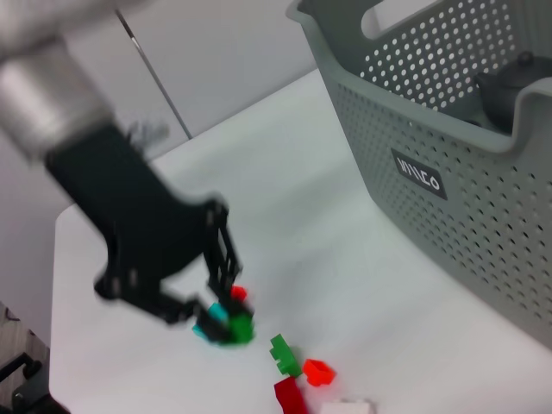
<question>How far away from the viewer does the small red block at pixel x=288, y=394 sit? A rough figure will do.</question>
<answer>35 cm from the camera.</answer>
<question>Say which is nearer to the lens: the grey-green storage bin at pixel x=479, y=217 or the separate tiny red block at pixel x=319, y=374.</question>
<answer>Should be the grey-green storage bin.</answer>
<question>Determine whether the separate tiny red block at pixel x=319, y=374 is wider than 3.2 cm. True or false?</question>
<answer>false</answer>
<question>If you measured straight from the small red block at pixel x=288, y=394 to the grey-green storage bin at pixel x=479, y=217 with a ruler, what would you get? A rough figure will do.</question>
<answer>It comes to 17 cm.</answer>
